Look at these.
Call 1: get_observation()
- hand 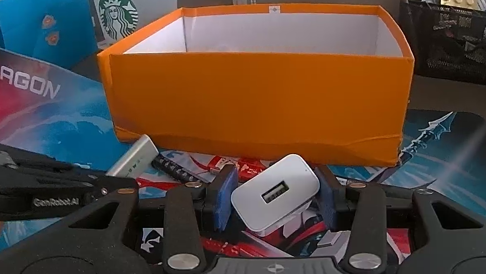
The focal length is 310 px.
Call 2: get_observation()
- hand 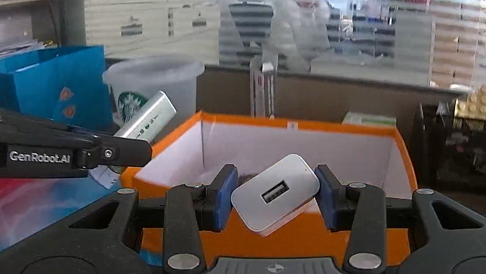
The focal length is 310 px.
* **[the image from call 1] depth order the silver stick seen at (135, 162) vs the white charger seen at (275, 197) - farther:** the silver stick
